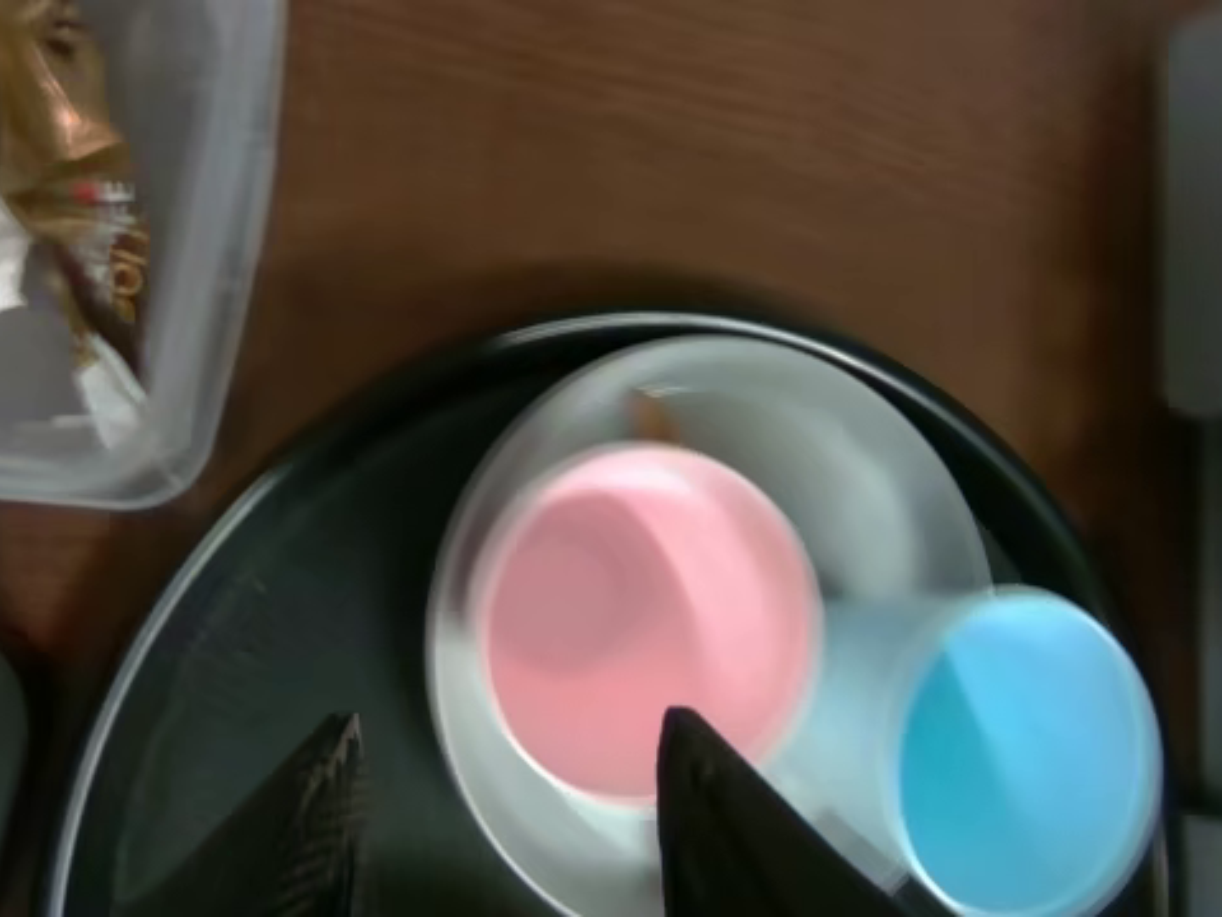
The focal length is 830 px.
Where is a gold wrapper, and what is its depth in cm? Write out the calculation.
Position in the image: (62, 161)
Edges: (5, 199), (131, 168)
Size in the image = sqrt((131 - 5)^2 + (199 - 168)^2) = 130 px
True size ≈ 3.2 cm
Depth = focal length * true size / size in the image = 830 * 3.2 / 130 = 20.4 cm
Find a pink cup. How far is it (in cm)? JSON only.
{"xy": [645, 582], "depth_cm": 25.9}
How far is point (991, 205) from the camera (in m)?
0.32
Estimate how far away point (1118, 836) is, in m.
0.20
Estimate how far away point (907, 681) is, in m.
0.19
